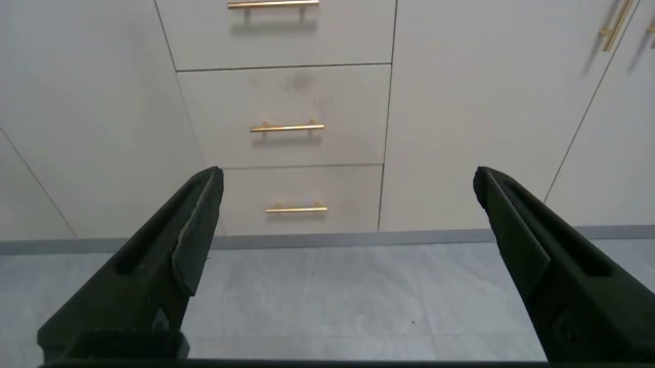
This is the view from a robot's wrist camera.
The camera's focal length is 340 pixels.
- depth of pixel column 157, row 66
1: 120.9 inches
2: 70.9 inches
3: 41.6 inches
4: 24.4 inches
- 4: 24.4 inches
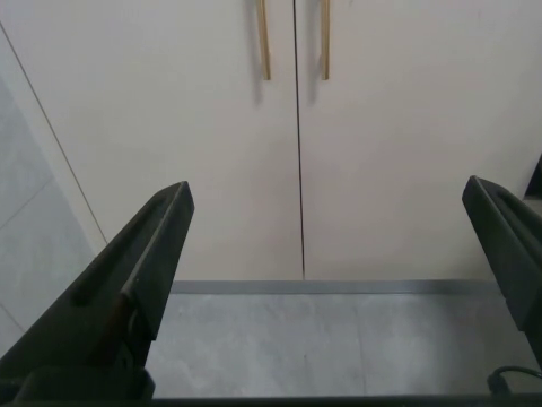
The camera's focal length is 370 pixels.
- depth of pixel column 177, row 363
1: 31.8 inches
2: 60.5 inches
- 1: 31.8 inches
